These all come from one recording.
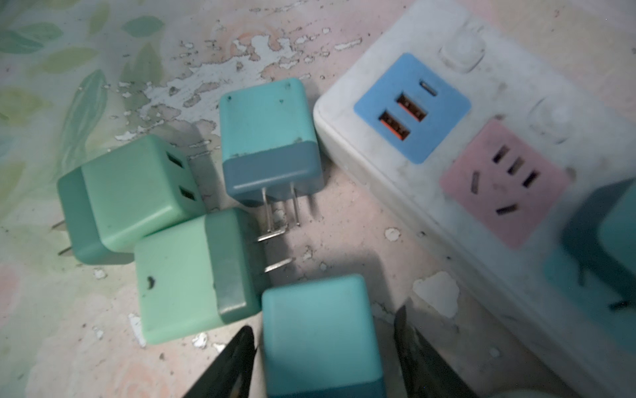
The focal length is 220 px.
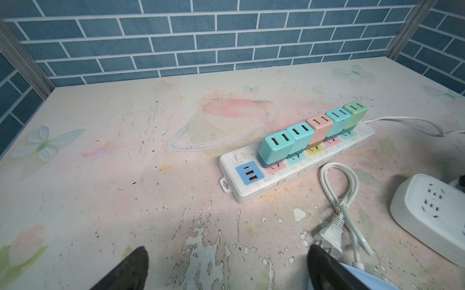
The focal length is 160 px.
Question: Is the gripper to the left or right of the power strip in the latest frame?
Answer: left

